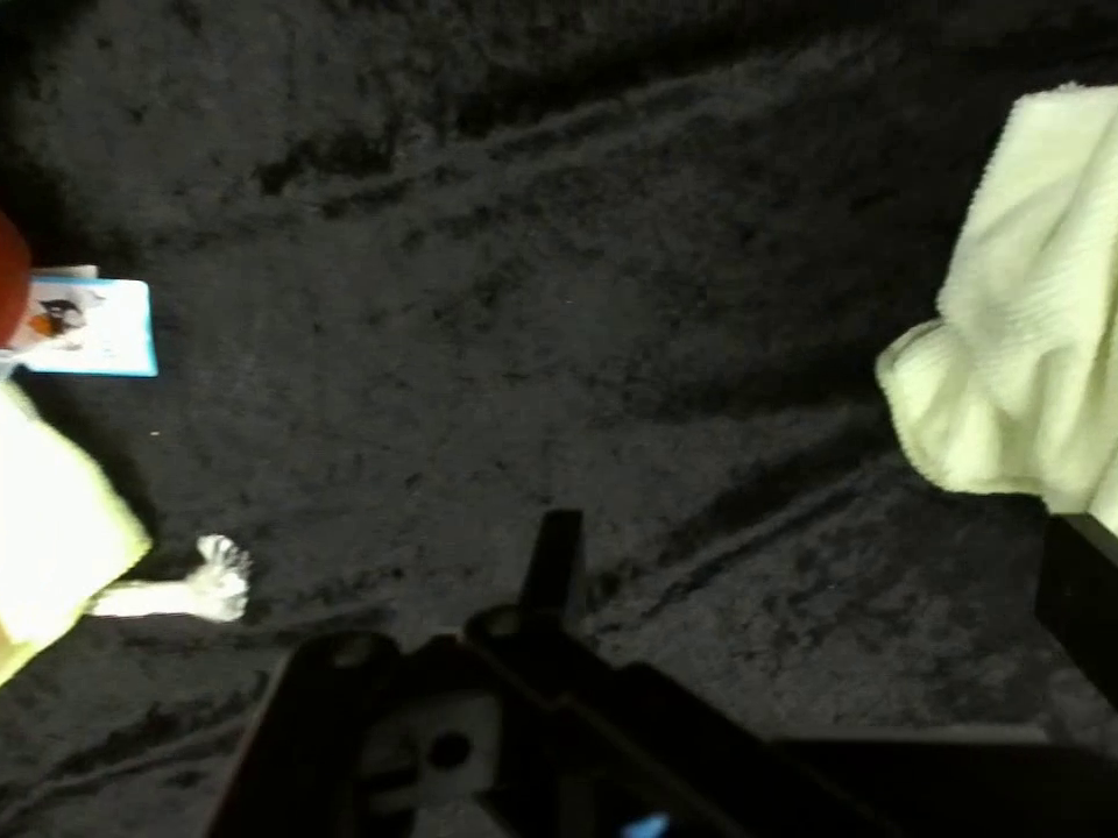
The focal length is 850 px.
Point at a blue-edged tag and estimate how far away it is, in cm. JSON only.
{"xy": [92, 327], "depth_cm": 29.0}
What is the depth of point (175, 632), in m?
0.329
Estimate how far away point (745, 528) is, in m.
0.290
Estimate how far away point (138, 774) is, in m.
0.354
